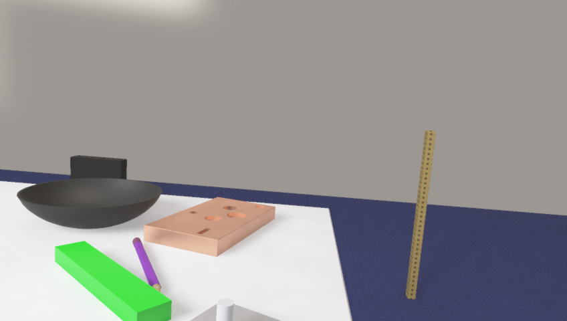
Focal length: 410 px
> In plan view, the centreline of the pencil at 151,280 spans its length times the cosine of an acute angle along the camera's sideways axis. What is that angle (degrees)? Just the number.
63
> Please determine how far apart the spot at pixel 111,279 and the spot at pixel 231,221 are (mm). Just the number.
204
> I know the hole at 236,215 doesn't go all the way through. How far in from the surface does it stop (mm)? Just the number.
4
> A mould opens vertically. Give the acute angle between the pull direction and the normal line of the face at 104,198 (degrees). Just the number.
37
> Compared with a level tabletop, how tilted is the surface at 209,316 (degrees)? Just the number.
0
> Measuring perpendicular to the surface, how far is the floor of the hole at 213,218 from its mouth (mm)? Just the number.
5
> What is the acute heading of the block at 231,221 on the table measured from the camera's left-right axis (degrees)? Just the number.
70
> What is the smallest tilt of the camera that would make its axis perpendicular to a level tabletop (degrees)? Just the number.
82
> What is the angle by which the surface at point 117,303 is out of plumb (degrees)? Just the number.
0
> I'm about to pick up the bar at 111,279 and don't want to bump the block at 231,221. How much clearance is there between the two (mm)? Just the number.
73
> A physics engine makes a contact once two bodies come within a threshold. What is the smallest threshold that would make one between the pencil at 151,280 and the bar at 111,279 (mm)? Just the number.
8
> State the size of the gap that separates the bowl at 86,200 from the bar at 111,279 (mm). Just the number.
50
